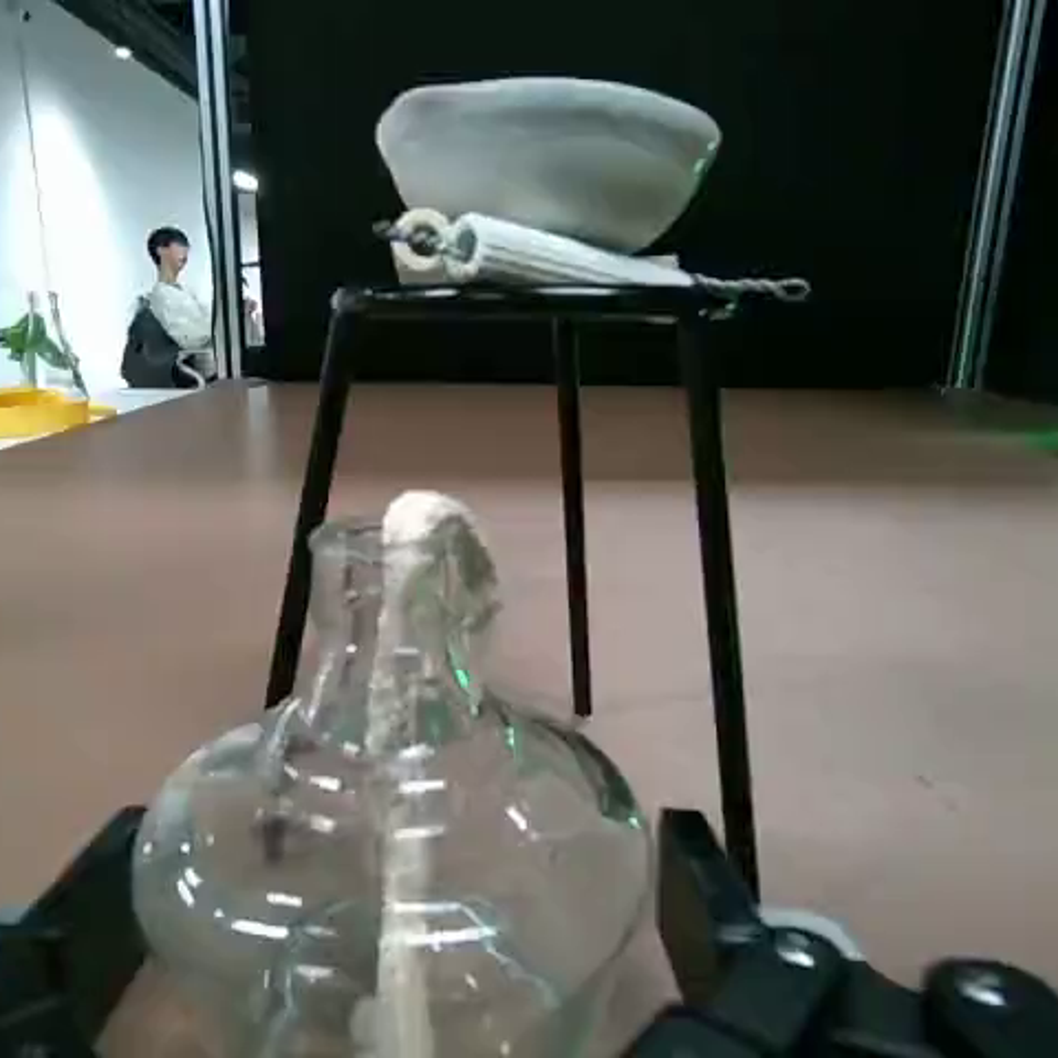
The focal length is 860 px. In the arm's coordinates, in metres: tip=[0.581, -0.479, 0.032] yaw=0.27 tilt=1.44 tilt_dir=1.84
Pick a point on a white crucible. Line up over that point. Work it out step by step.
White crucible: pixel (547, 155)
Where the gripper would land: (424, 971)
Error right in the picture ≈ 0.023 m
Error up in the picture ≈ 0.016 m
Picture right, in the arm's axes = (cos(yaw), sin(yaw)) = (cos(0.27), sin(0.27)) = (0.964, 0.267)
Picture up, in the arm's axes = (-sin(yaw), cos(yaw)) = (-0.267, 0.964)
Move = error right × picture right + error up × picture up = 0.023 × (0.964, 0.267) + 0.016 × (-0.267, 0.964) = (0.018, 0.022) m
Goal = tip + move = (0.581, -0.479) + (0.018, 0.022) = (0.599, -0.457) m
Distance to move = √(0.018² + 0.022²) = 0.028 m
Lined up before moving (within 0.02 m)? 0.028 ≥ 0.02, so no
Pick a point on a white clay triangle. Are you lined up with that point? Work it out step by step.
White clay triangle: pixel (527, 252)
Where the gripper would land: (424, 971)
Error right in the picture ≈ 0.020 m
Error up in the picture ≈ 0.011 m
Picture right, in the arm's axes = (cos(yaw), sin(yaw)) = (cos(0.27), sin(0.27)) = (0.964, 0.267)
Picture up, in the arm's axes = (-sin(yaw), cos(yaw)) = (-0.267, 0.964)
Move = error right × picture right + error up × picture up = 0.020 × (0.964, 0.267) + 0.011 × (-0.267, 0.964) = (0.016, 0.016) m
Goal = tip + move = (0.581, -0.479) + (0.016, 0.016) = (0.597, -0.463) m
Distance to move = √(0.016² + 0.016²) = 0.023 m
Lined up (within 0.02 m)? 0.023 ≥ 0.02, so no
